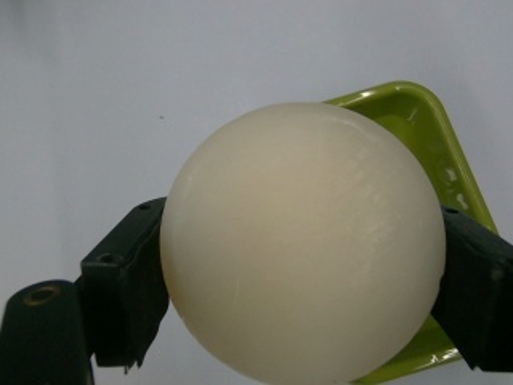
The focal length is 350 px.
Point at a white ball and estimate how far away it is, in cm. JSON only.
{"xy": [303, 230], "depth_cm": 7.1}
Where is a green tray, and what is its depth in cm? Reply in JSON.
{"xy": [398, 103], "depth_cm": 18.0}
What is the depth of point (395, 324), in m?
0.074
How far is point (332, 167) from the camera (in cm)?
7.3
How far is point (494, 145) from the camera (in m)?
0.200
